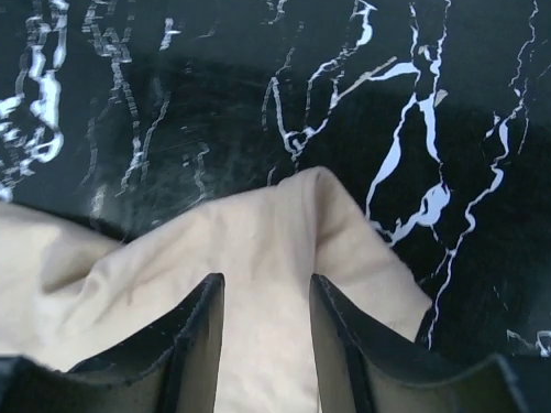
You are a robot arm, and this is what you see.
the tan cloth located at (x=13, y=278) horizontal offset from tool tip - 16 cm to the left.
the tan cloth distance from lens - 27 cm.
